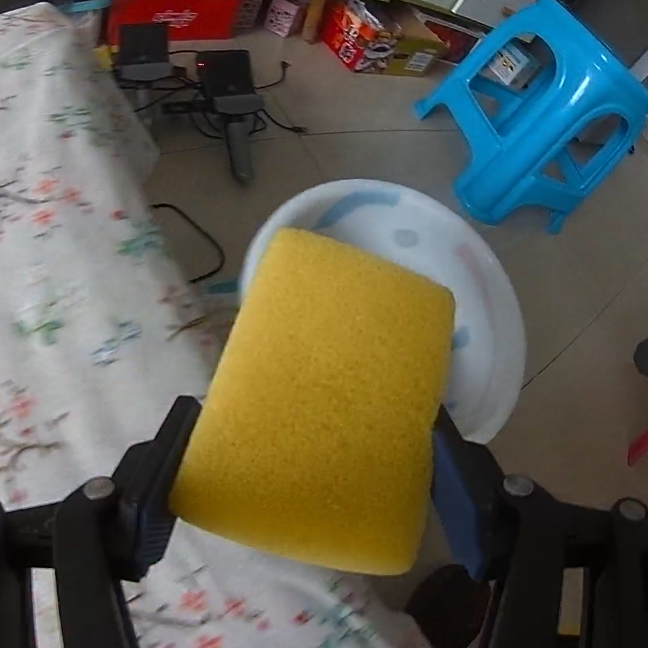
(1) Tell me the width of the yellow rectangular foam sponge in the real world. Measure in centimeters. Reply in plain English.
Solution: To grasp the yellow rectangular foam sponge, the gripper must open about 5.4 centimeters.
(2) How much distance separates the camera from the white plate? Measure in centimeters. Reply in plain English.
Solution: The distance from the camera to the white plate is 30.4 centimeters.
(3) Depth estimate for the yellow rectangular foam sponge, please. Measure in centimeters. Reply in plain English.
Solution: The distance between the lens and the yellow rectangular foam sponge is 8.8 centimeters.
